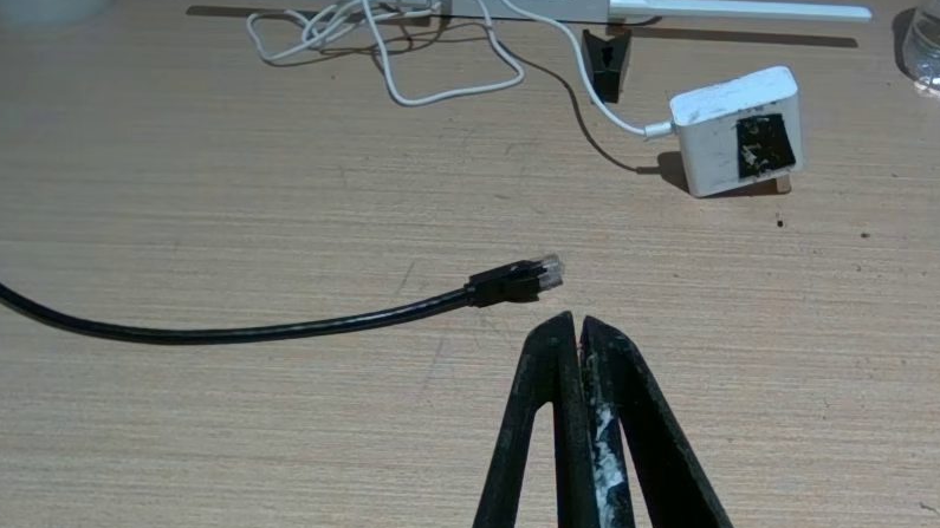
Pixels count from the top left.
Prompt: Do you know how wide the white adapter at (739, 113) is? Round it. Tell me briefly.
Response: From the image, the width of the white adapter at (739, 113) is estimated at 5 centimetres.

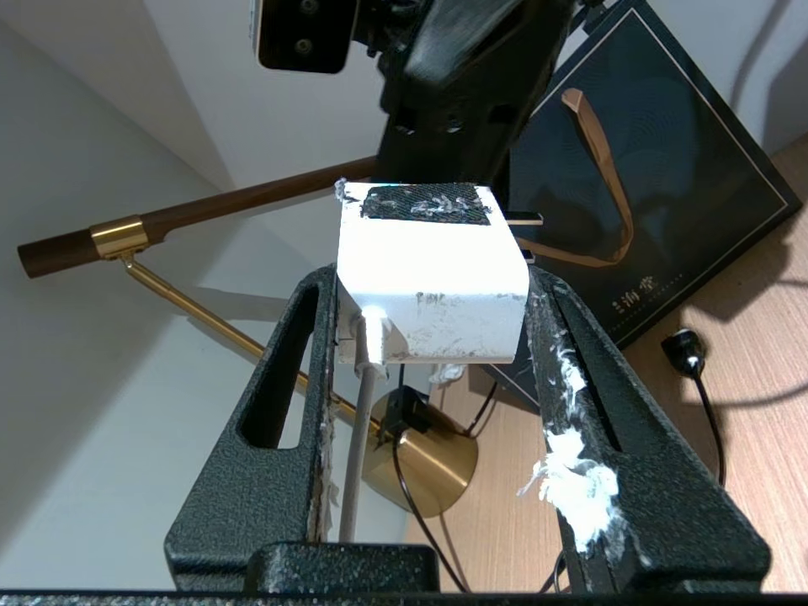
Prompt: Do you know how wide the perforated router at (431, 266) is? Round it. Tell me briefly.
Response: From the image, the width of the perforated router at (431, 266) is estimated at 5 centimetres.

